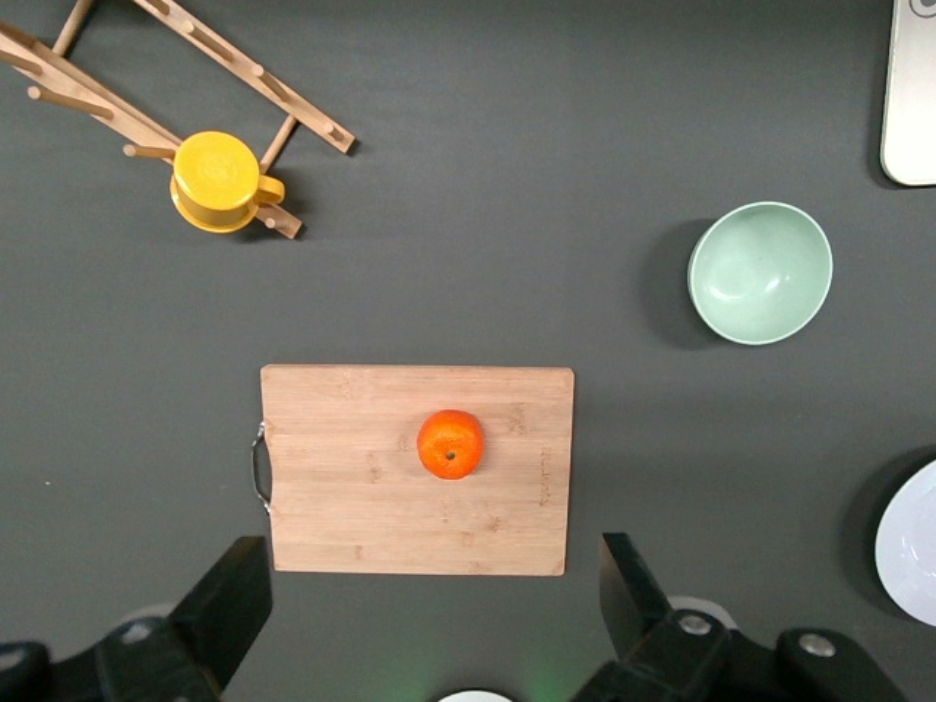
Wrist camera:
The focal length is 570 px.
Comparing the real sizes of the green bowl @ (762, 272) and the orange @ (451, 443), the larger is the green bowl.
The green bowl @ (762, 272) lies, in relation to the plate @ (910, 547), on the left side of it in the image.
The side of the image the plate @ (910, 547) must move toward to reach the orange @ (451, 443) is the left.
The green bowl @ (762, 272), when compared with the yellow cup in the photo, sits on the right.
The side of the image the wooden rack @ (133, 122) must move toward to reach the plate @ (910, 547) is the right.
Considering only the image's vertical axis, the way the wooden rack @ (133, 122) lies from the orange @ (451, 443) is up.
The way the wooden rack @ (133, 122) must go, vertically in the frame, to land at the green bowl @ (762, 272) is down.
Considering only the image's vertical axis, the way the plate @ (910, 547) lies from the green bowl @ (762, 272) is down.
